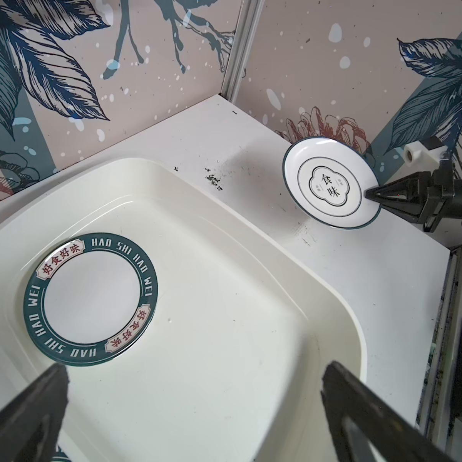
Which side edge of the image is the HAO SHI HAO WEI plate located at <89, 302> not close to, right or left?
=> right
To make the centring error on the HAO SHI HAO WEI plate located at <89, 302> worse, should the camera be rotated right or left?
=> right
